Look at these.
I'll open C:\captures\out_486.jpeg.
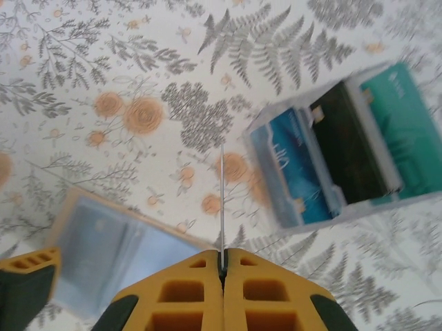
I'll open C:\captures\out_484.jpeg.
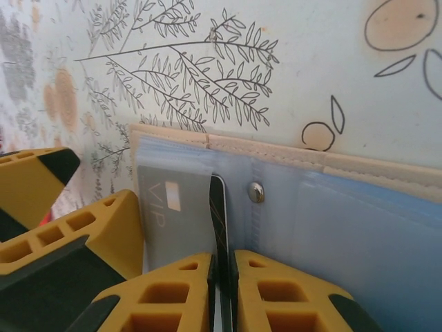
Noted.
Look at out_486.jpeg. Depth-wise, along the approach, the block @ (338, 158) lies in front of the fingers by 11.5 cm.
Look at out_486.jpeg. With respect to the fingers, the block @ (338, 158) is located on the right.
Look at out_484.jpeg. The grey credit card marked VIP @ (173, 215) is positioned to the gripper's left.
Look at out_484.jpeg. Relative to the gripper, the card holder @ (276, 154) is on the right.
